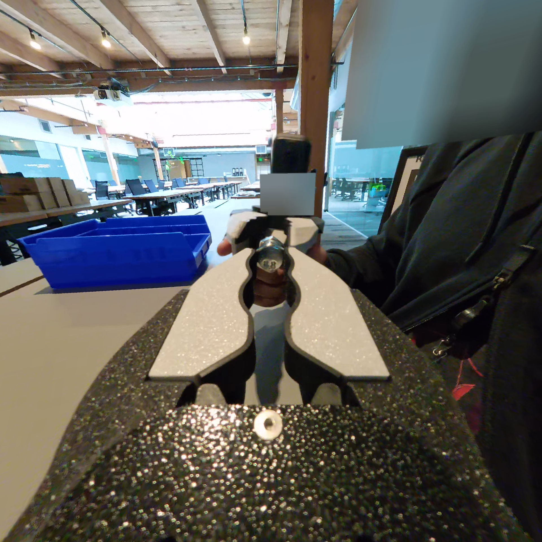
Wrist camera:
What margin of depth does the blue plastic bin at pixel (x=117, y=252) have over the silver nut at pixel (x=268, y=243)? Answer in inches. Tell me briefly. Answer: Roughly 11.0 inches.
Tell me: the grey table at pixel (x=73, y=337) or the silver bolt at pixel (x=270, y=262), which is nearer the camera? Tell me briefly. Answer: The silver bolt is closest.
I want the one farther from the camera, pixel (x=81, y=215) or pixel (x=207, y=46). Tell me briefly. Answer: I think pixel (x=207, y=46).
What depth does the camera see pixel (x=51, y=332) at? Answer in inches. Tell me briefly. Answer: About 12.4 inches from the camera.
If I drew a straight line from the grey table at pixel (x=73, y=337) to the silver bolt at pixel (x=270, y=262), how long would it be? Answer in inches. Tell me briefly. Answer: Approximately 12.8 inches.
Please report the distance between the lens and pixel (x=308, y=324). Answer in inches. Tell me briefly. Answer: Somewhere near 3.2 inches.
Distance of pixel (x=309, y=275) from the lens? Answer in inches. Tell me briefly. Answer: Roughly 4.1 inches from the viewpoint.
